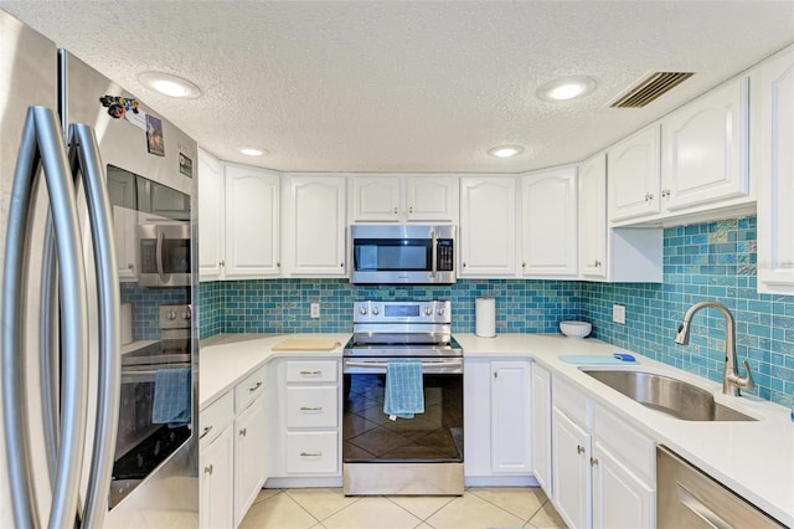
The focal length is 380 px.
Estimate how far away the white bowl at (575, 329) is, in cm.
279.1
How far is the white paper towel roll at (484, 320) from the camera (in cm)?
279.5
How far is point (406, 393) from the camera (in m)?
2.311
